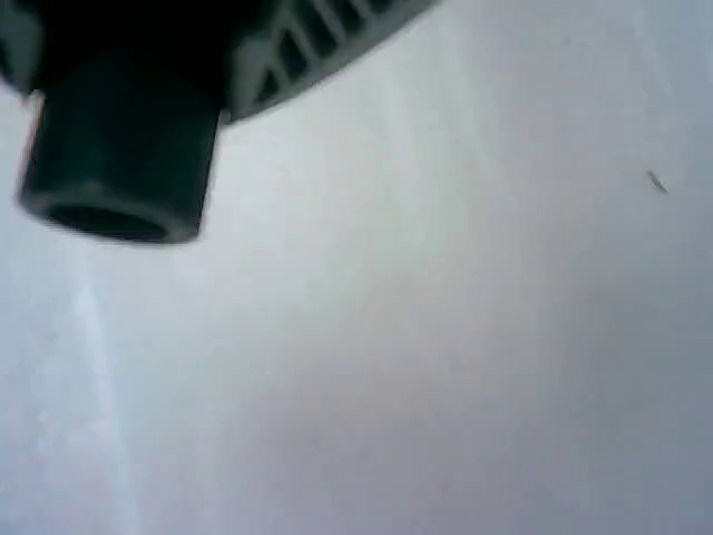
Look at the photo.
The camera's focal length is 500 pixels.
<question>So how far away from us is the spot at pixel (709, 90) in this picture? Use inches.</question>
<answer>7.9 in.</answer>
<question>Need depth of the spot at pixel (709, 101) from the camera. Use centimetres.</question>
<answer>20.0 cm from the camera.</answer>
